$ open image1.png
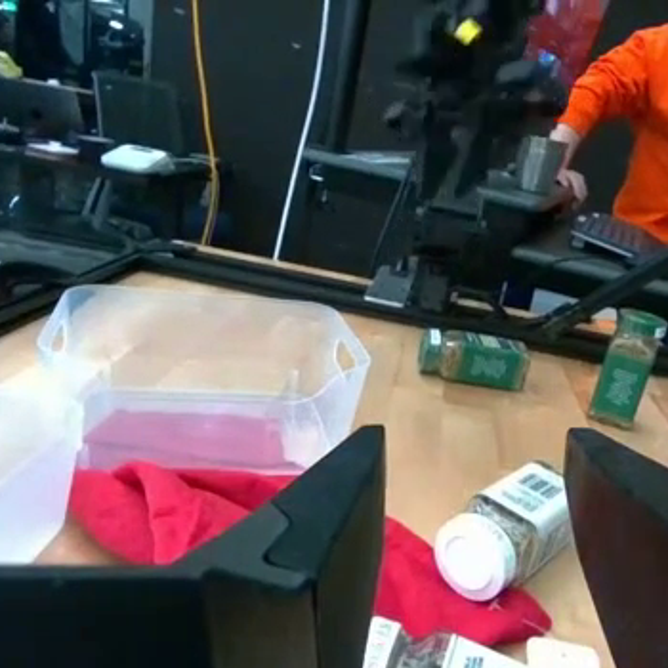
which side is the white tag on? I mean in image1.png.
right

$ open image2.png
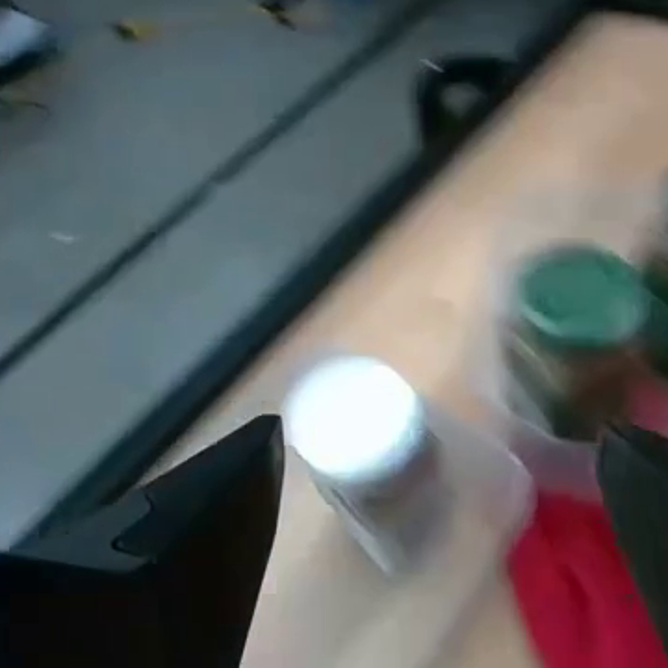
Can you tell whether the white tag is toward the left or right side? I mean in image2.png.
left

